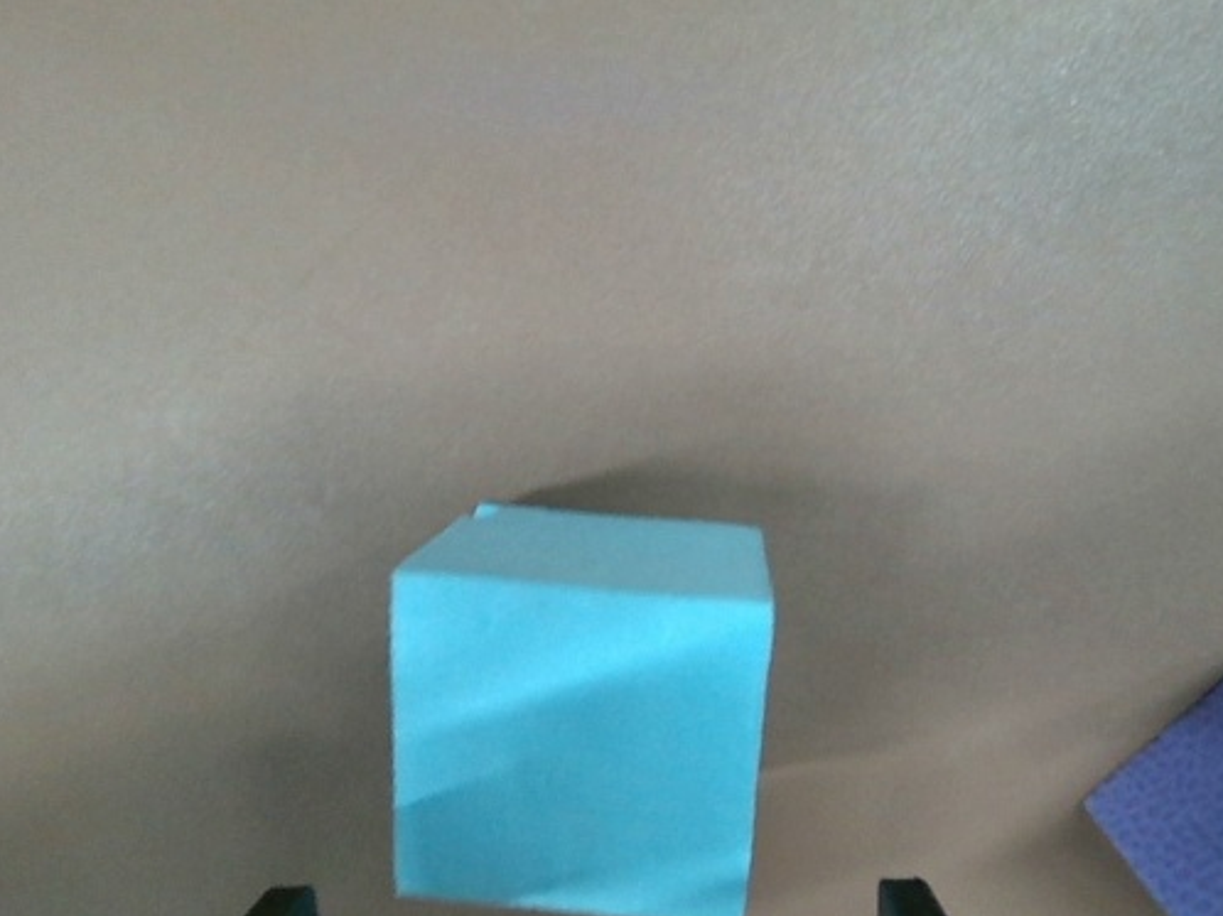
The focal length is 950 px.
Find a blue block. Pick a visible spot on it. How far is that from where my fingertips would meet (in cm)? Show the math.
Where the fingertips would meet: at (601, 895), depth ≈ 16.4 cm
Blue block: at (578, 654), depth ≈ 15.4 cm
Forward = object depth − fingertip depth = 15.4 − 16.4 = -1.0 cm
Right of the fingertips ≈ -0.3 cm
Down from the fingertips ≈ -4.3 cm
Distance = √(forward² + right² + down²) = √((-1.0)² + (-0.3)² + (-4.3)²) = 4.4 cm
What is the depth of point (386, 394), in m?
0.20
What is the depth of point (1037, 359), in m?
0.19
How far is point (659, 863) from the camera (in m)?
0.16
